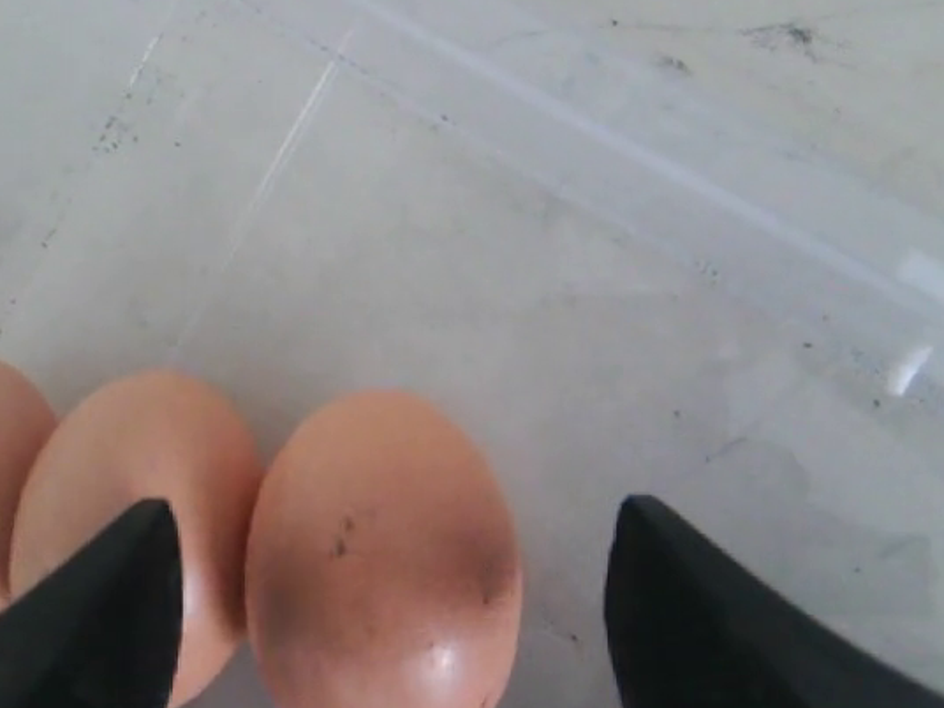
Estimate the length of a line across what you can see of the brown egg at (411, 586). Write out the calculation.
Real size ≈ 4.1 cm
Edges: (247, 586), (522, 586)
Apparent size = 522 - 247 = 275 px
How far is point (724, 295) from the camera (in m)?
0.155
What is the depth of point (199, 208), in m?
0.183
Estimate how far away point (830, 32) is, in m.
0.153
